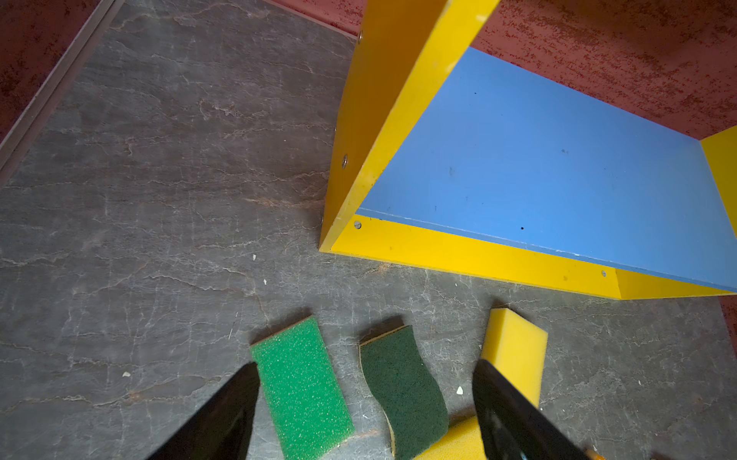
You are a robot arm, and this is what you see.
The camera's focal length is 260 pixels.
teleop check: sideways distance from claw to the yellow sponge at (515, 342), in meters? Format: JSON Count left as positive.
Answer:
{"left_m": -0.189}
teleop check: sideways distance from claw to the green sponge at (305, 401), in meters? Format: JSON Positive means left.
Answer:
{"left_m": 0.058}
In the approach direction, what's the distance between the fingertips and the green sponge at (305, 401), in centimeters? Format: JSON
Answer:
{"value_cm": 9.1}
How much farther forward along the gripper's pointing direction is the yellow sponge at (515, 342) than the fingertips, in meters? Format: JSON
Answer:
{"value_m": 0.167}
